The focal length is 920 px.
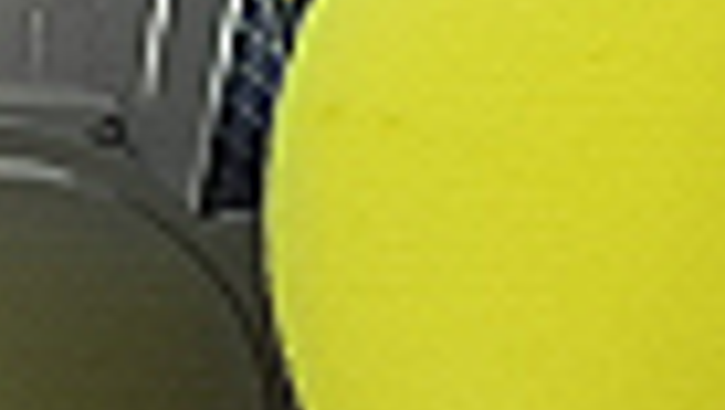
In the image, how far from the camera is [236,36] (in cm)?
121.1

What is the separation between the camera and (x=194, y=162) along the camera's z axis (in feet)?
4.217

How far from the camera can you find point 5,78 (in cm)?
107.4

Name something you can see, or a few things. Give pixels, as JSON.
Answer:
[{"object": "sponge", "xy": [709, 236]}]

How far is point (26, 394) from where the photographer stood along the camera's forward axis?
0.178 metres

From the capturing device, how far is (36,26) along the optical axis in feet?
3.474

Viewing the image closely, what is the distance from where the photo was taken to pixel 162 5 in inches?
44.53

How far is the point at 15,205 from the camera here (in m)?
0.186
